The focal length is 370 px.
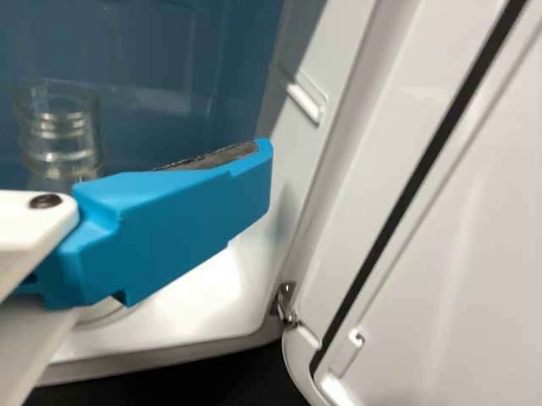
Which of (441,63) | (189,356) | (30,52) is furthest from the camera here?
(30,52)

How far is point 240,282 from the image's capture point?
28.6cm

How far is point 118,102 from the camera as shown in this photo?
13.48 inches

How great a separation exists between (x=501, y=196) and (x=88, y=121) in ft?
0.574

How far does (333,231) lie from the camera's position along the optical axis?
0.639 ft

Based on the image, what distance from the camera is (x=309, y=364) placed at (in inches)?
9.34

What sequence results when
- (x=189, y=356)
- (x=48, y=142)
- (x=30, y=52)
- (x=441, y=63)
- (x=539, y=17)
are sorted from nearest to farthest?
(x=539, y=17) → (x=441, y=63) → (x=48, y=142) → (x=189, y=356) → (x=30, y=52)

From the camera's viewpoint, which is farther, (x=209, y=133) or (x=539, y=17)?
(x=209, y=133)

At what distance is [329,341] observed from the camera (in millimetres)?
218

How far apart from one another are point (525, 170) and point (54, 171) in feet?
0.630

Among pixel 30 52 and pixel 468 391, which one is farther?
pixel 30 52

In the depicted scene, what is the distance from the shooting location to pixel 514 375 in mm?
150

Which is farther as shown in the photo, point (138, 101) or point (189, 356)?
point (138, 101)

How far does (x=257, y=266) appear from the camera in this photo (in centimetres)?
26.1

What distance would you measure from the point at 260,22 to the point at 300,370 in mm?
236

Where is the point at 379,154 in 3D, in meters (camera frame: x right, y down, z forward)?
(0.049, -0.022, 0.162)

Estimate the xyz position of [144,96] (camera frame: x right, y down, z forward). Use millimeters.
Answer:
(-115, -101, 345)

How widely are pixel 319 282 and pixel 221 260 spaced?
11.4 cm

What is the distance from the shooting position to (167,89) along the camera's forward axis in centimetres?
34.7

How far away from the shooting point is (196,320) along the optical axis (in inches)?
10.12

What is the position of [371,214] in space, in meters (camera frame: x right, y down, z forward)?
(0.048, 0.005, 0.172)

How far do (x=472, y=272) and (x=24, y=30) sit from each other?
0.343 metres

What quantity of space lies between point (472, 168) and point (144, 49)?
0.285m
